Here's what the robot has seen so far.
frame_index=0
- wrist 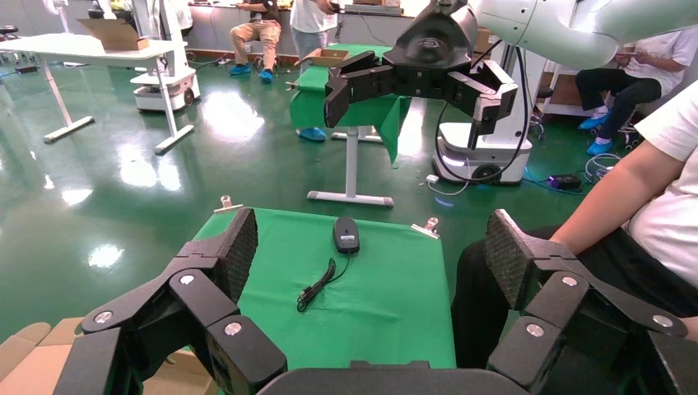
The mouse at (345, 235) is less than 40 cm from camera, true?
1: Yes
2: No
2
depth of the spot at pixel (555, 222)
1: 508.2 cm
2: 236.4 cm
2
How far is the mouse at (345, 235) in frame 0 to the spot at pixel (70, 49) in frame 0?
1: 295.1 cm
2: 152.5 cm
1
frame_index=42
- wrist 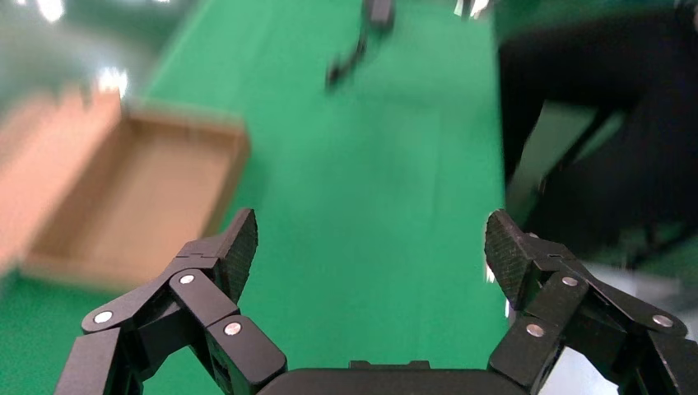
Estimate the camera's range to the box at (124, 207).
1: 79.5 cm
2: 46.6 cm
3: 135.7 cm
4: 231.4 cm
2
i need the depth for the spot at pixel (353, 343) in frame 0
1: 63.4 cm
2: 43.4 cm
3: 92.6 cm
1
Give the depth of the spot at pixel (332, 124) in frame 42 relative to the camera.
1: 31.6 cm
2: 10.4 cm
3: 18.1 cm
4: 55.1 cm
4
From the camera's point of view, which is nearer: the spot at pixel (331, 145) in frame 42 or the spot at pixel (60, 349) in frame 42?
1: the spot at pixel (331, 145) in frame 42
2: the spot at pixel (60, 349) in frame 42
2
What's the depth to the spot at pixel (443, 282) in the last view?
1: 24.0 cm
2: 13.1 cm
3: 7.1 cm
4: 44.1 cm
4
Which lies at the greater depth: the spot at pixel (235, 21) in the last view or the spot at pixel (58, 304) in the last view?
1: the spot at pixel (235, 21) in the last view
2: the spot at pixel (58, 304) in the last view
1
